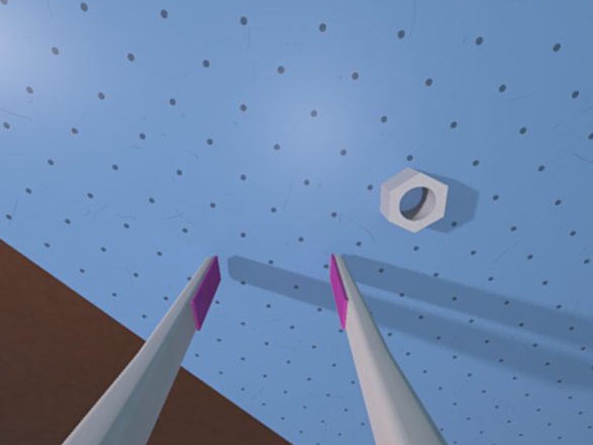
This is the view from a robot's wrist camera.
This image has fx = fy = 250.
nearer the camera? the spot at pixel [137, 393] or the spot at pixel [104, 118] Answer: The spot at pixel [137, 393].
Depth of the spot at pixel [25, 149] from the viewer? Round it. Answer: 12 centimetres.
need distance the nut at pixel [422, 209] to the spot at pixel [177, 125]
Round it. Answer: 13 centimetres.
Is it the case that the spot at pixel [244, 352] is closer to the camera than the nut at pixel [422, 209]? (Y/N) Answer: N.
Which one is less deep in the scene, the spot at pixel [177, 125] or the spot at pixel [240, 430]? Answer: The spot at pixel [177, 125].
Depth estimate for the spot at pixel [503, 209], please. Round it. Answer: 13 centimetres.
